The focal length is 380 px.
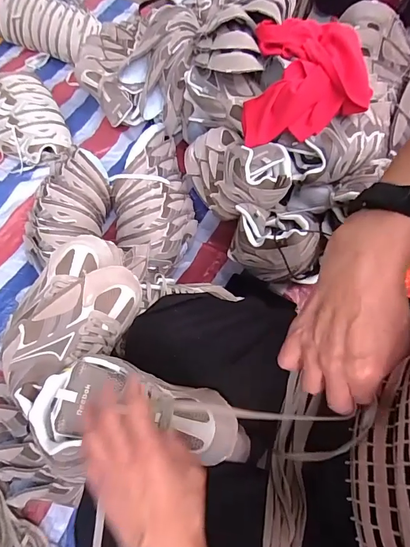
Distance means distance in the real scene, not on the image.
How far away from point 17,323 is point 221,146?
54.4 centimetres

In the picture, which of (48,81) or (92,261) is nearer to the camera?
(92,261)

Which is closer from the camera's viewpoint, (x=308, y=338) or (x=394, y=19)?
(x=308, y=338)

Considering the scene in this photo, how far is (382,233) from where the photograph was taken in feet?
0.972

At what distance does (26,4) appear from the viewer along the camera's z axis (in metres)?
1.081

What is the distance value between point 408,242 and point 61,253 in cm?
46.1

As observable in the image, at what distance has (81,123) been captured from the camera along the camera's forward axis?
1159 mm

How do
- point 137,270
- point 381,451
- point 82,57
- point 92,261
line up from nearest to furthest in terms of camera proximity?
1. point 381,451
2. point 92,261
3. point 137,270
4. point 82,57

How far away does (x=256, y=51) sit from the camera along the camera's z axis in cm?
75.7

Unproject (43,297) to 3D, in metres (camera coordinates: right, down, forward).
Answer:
(-0.238, 0.034, 0.534)

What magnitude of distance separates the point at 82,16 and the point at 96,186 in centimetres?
59.6

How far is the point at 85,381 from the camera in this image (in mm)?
424

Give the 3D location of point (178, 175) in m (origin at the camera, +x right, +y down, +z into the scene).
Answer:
(-0.070, -0.240, 0.925)

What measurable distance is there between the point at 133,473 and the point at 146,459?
1.5 centimetres

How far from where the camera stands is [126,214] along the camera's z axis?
0.814 metres

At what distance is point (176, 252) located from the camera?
819 mm

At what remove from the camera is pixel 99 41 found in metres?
1.016

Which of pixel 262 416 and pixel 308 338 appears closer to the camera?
pixel 308 338

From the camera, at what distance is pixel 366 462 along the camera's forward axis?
33.9 cm

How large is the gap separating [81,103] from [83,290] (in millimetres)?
811

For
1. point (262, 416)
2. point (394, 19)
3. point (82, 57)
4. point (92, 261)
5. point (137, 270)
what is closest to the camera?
point (262, 416)

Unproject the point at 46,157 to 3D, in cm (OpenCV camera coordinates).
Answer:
(-43.0, -31.2, 98.2)

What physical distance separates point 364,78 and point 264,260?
1.240 feet
